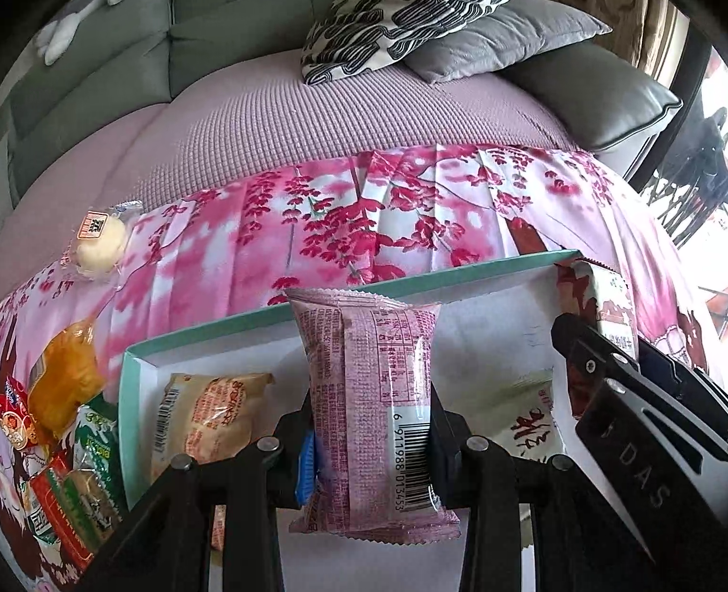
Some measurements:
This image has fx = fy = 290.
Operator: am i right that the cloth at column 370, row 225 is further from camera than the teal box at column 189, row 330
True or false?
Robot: true
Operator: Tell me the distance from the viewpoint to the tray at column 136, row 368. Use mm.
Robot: It's 129 mm away.
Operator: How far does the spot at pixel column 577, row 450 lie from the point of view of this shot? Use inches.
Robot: The depth is 5 in.
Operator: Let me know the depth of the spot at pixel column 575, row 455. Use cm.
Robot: Approximately 12 cm.
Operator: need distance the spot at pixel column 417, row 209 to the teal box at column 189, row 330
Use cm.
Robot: My estimate is 17 cm.
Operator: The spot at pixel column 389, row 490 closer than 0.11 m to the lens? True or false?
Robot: true
